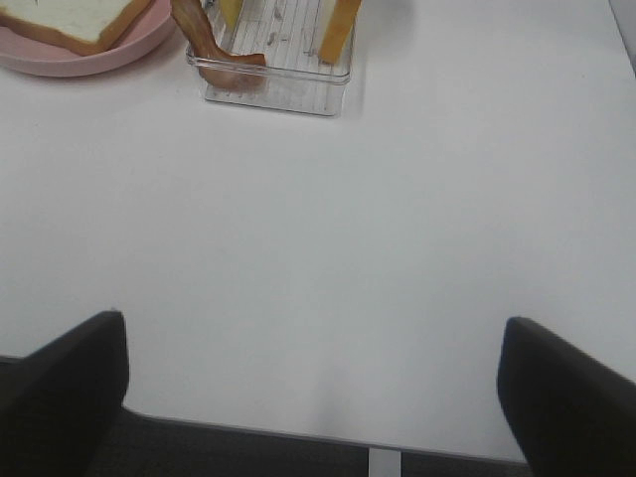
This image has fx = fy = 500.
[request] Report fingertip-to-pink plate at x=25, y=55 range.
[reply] 17.3 in
